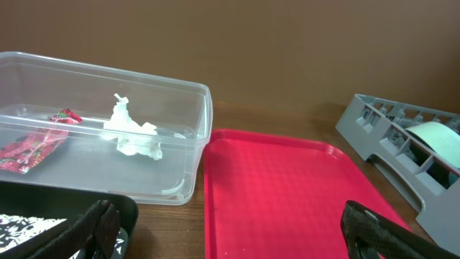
fingertip-to-black tray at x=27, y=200 distance - 10.1 in
